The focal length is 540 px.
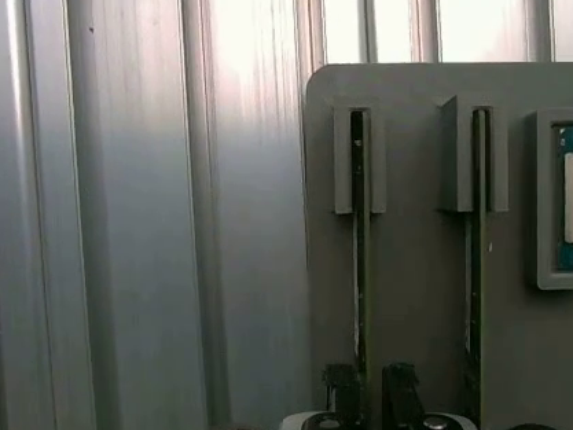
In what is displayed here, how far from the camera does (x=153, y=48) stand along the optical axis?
0.19 m

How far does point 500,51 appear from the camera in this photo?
182 millimetres

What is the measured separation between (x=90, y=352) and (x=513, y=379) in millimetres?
148

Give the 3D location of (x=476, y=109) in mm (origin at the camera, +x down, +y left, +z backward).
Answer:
(-31, -56, -155)

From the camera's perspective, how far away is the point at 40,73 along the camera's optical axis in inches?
7.74

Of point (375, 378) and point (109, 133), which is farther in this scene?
point (109, 133)

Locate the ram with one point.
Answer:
(363, 246)

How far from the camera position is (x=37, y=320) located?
0.20 metres

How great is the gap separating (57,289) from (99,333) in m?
0.02

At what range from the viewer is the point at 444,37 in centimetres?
18.4

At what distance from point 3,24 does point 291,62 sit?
102mm

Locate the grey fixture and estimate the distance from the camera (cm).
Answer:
(419, 329), 18.0 cm

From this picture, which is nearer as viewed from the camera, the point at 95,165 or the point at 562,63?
the point at 562,63

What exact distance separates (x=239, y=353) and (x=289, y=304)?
25mm

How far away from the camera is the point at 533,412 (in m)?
0.18

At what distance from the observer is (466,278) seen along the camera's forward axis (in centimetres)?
17.5

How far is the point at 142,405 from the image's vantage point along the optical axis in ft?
0.65

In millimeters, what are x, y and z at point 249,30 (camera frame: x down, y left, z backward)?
(-64, 13, -190)
